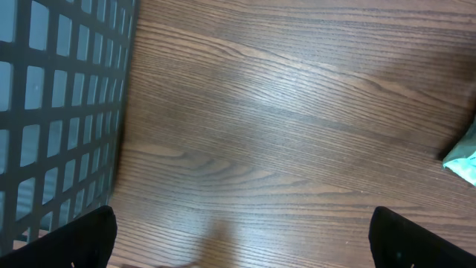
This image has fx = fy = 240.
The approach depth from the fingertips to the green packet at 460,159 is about 213 mm.
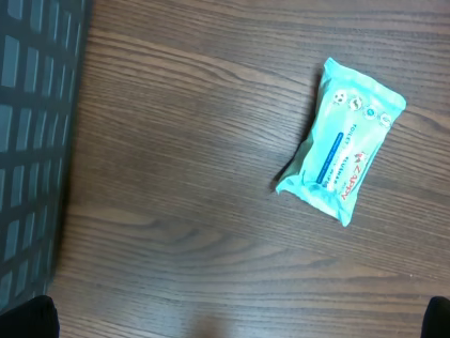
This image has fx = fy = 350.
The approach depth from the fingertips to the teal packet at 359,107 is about 234 mm.
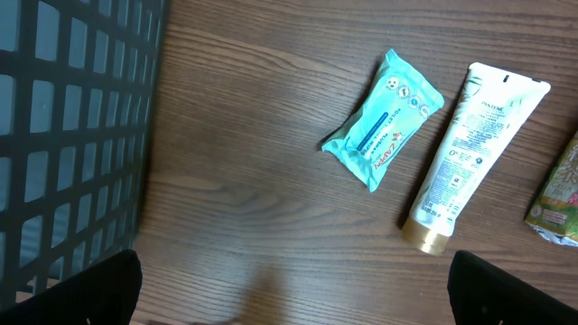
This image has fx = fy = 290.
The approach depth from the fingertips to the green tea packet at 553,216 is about 197 mm.
